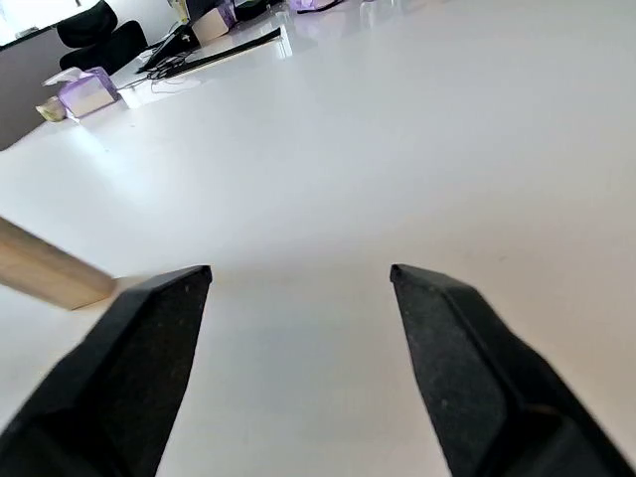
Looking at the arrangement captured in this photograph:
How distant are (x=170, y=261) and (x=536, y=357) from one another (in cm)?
21.1

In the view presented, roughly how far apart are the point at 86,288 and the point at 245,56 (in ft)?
1.900

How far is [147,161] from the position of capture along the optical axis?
1.193 ft

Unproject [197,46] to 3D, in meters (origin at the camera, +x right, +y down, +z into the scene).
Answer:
(-0.310, -0.563, 0.813)

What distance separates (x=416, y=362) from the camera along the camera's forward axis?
83mm

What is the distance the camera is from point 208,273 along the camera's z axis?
4.00 inches

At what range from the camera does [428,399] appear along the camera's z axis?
0.251 feet

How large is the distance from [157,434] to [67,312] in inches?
7.92

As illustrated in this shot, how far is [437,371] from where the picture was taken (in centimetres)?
7.1

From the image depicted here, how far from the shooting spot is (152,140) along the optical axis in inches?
16.14

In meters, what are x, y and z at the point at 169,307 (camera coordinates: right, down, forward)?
(-0.036, 0.013, 0.075)

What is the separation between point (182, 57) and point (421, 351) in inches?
36.86

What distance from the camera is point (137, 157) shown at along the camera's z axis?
0.381m

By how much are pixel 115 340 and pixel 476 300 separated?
7.5 centimetres

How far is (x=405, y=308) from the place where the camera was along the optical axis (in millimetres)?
91

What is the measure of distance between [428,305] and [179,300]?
65 mm

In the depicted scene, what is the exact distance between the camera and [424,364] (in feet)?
0.259

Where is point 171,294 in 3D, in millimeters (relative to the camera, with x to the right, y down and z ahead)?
(-36, 10, 77)
